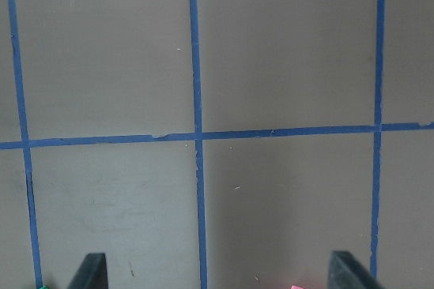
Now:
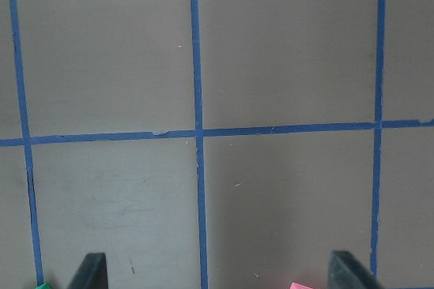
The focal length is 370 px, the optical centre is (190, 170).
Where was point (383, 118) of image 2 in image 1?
[383, 121]
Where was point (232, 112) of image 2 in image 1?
[231, 115]
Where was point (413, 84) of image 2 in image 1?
[413, 86]
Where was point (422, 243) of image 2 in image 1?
[422, 246]
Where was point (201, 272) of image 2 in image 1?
[201, 275]
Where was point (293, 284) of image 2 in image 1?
[293, 287]
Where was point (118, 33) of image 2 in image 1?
[118, 36]
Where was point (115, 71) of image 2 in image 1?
[114, 74]
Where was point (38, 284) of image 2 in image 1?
[37, 287]
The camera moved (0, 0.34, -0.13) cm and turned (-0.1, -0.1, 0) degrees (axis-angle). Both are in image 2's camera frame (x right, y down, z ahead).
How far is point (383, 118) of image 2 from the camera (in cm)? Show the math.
In image 1: (383, 121)
Lens distortion: small
Corrected for the turn = (383, 121) rotated by (0.1, 0.1, 0) degrees = (384, 120)
Disparity in y = 120 - 118 = 2 px, too small to triangulate
Depth by eye ~ 49.0 cm
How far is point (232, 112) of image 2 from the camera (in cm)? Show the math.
In image 1: (231, 115)
Lens distortion: small
Corrected for the turn = (231, 115) rotated by (0.1, 0.1, 0) degrees = (232, 114)
Disparity in y = 114 - 112 = 2 px, too small to triangulate
Depth by eye ~ 49.4 cm
